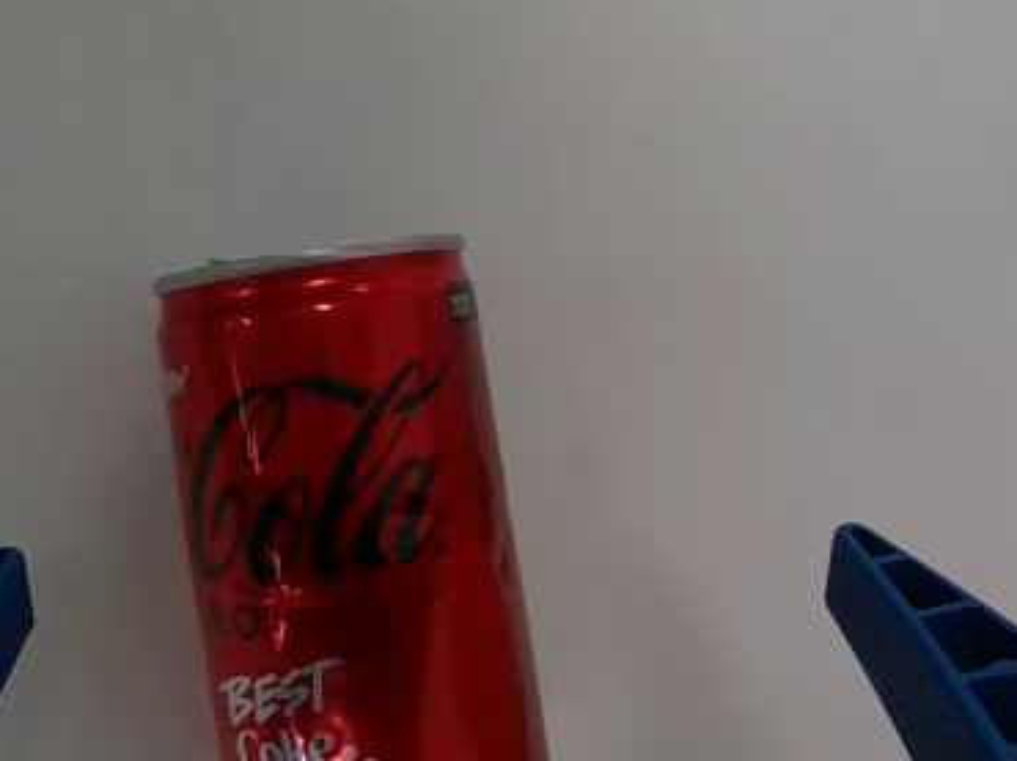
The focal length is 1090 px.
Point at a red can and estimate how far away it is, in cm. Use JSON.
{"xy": [350, 539], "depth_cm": 15.3}
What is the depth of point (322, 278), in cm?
15.6
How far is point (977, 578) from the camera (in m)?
0.257
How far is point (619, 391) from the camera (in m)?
0.229
